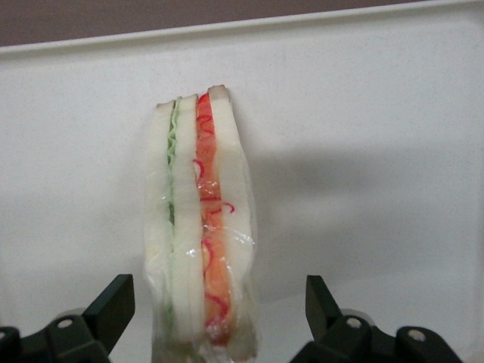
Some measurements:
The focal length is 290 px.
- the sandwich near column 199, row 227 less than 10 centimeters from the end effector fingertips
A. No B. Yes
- B.
